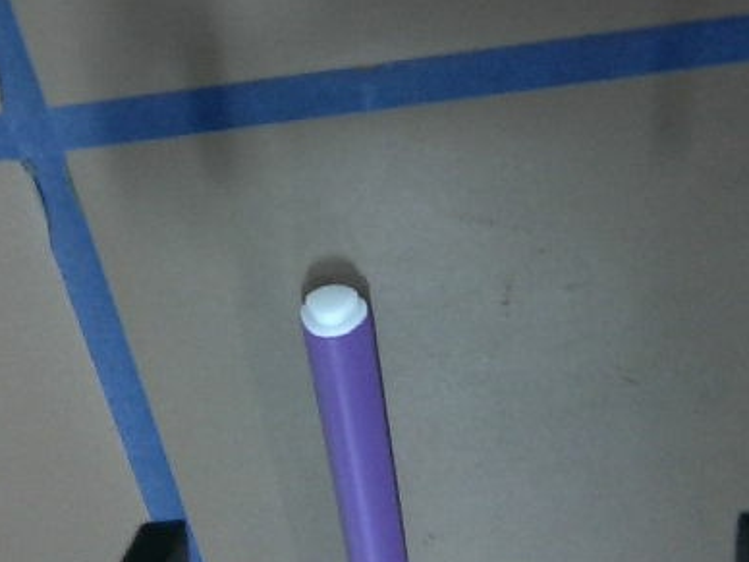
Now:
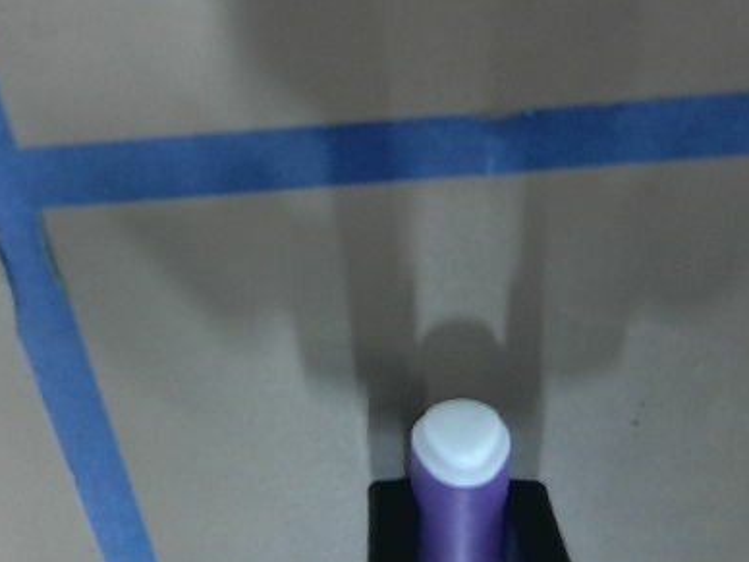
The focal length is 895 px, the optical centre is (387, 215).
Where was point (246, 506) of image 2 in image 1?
[222, 385]
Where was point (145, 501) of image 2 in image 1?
[147, 383]
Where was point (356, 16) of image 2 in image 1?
[265, 4]
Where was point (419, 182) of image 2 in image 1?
[321, 119]
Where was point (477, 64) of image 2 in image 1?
[350, 32]
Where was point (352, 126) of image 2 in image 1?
[270, 80]
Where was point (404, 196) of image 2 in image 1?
[312, 129]
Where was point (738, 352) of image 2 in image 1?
[568, 239]
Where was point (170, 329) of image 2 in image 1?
[158, 239]
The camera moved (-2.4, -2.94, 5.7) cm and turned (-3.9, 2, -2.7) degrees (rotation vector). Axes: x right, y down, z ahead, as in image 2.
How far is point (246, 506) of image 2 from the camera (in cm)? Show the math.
Same point in image 1: (222, 385)
Lens distortion: small
With the camera's turn undone = (222, 385) rotated by (3.9, -2, 2.7) degrees = (185, 315)
Shift in y = 315 − 506 = -191 px
Pixels from centre = 315 − 215 = 100 px
Depth = (focal length × move down − pixels from centre × move ahead) ÷ shift = (895 × (-2.94) − 100 × 5.7) ÷ (-191) = (-2631.3 − 570) ÷ (-191) = -3201.3 ÷ (-191) = 16.8 cm
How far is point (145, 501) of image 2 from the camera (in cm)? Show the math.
Same point in image 1: (147, 383)
Lens distortion: small
With the camera's turn undone = (147, 383) rotated by (3.9, -2, 2.7) degrees = (110, 310)
Shift in y = 310 − 501 = -191 px
Pixels from centre = 310 − 215 = 95 px
Depth = (focal length × move down − pixels from centre × move ahead) ÷ shift = (895 × (-2.94) − 95 × 5.7) ÷ (-191) = (-2631.3 − 541.5) ÷ (-191) = -3172.8 ÷ (-191) = 16.6 cm
